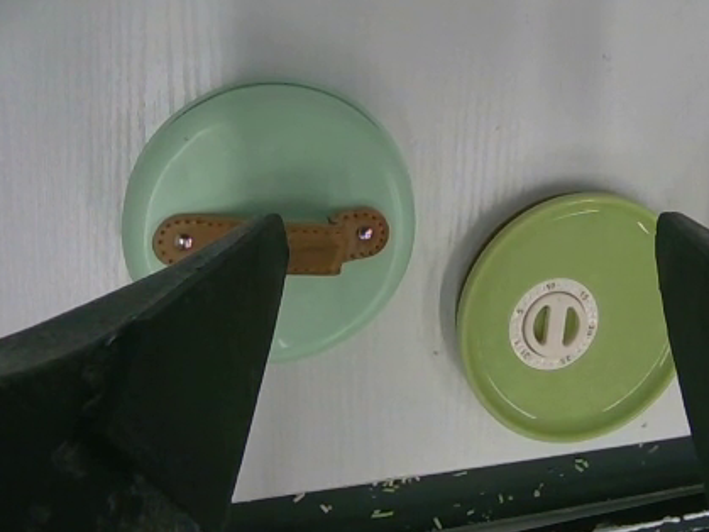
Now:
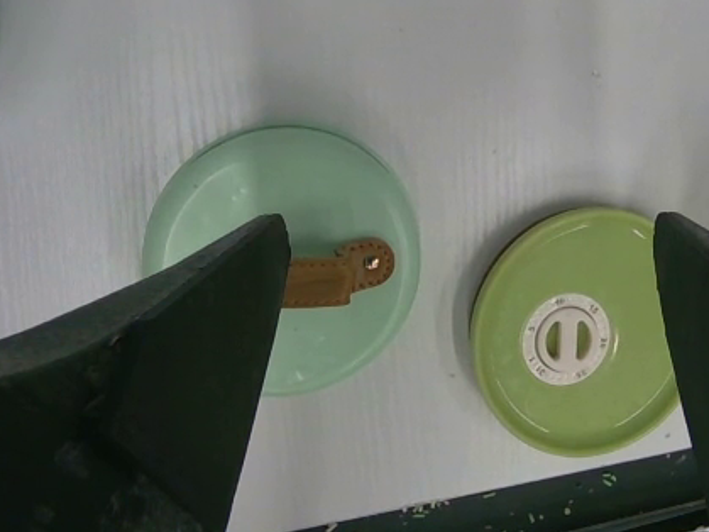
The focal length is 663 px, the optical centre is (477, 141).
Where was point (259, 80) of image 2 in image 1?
[260, 32]
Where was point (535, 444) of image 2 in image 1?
[514, 427]
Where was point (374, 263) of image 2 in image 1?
[368, 233]
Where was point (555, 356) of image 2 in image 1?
[542, 341]
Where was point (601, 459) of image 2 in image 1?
[578, 446]
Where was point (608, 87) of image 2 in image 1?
[618, 71]
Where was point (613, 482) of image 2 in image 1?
[585, 467]
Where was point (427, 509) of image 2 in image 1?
[397, 484]
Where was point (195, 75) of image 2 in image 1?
[192, 21]
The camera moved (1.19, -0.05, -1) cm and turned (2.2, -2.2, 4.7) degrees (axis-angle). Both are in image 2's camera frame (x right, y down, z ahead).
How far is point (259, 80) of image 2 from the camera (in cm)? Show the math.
Same point in image 1: (260, 32)
Lens distortion: small
With the camera's turn undone = (260, 32) rotated by (-2.2, 2.2, -4.7) degrees = (282, 76)
Shift in x = 282 - 259 = 23 px
Pixels from centre = 282 - 477 = -195 px
Depth = (focal length × move right - pixels from centre × move ahead) / shift = (663 × 1.19 - (-195) × (-1)) / 23 = (788.97 - 195) / 23 = 593.97 / 23 = 25.8 cm
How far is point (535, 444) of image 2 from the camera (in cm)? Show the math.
Same point in image 1: (514, 427)
Lens distortion: small
With the camera's turn undone = (514, 427) rotated by (-2.2, 2.2, -4.7) degrees = (565, 454)
Shift in x = 565 - 535 = 30 px
Pixels from centre = 565 - 477 = 88 px
Depth = (focal length × move right - pixels from centre × move ahead) / shift = (663 × 1.19 - 88 × (-1)) / 30 = (788.97 - (-88)) / 30 = 876.97 / 30 = 29.2 cm
